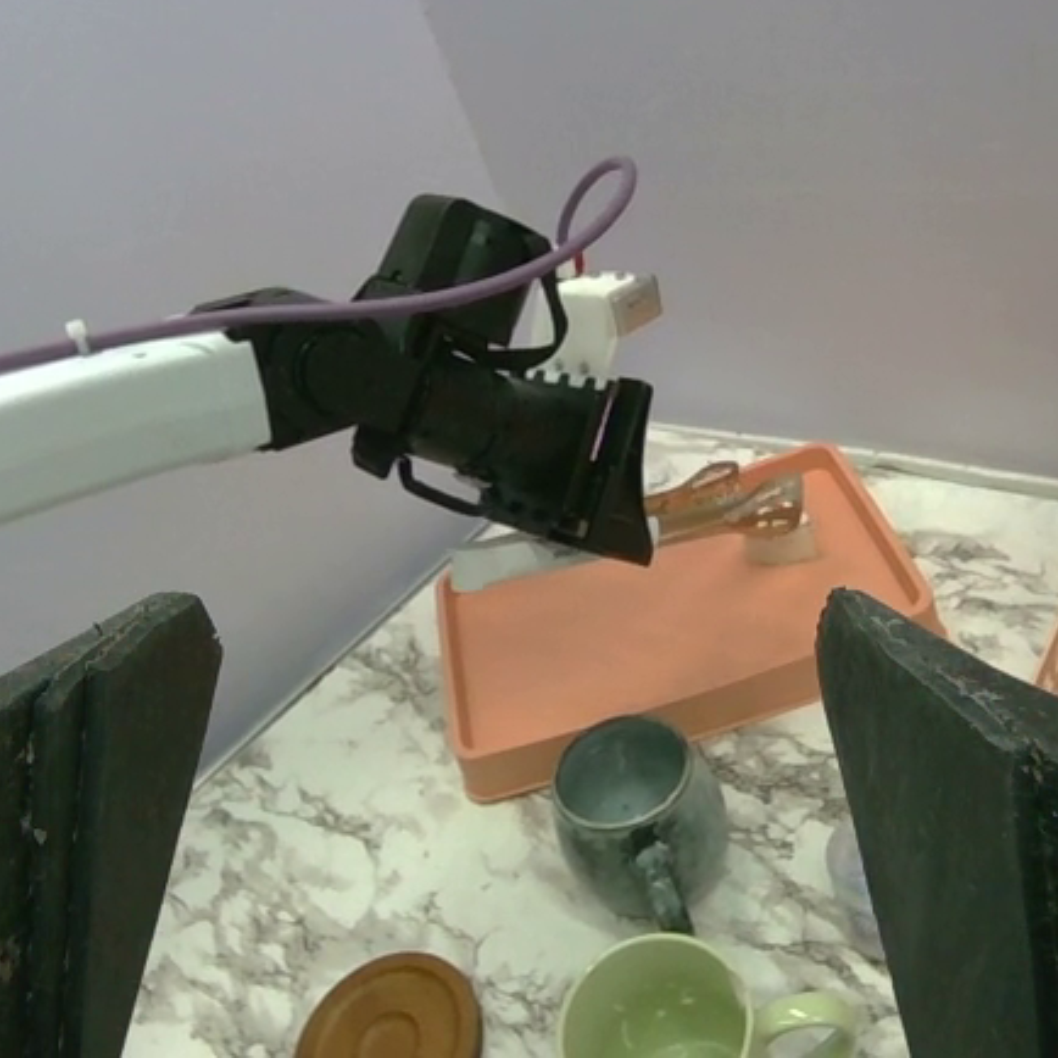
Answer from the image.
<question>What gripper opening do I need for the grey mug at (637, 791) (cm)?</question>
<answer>It's about 9.8 cm across.</answer>
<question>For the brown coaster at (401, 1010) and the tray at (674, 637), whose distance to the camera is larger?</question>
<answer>The tray, it's more distant.</answer>
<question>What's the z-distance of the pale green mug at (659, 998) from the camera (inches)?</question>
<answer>Its depth is about 19.5 in.</answer>
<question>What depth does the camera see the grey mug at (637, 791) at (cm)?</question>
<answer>Roughly 58.4 cm.</answer>
